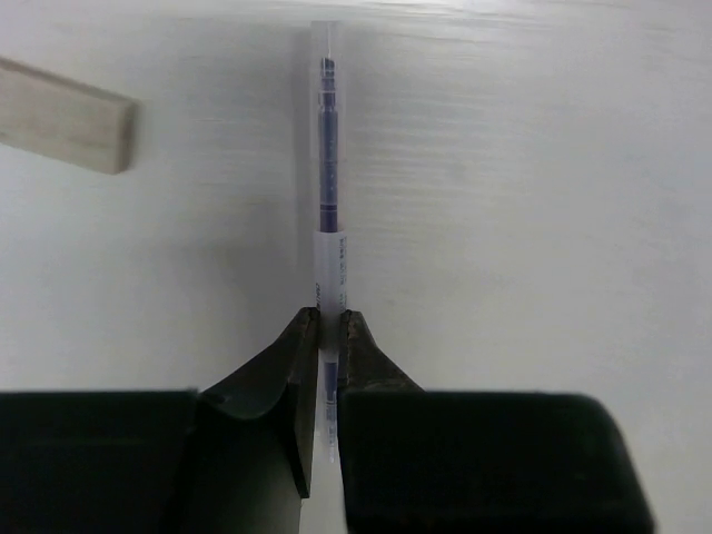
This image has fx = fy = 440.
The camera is 13.6 centimetres above the table.
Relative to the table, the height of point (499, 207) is 0.0 centimetres.
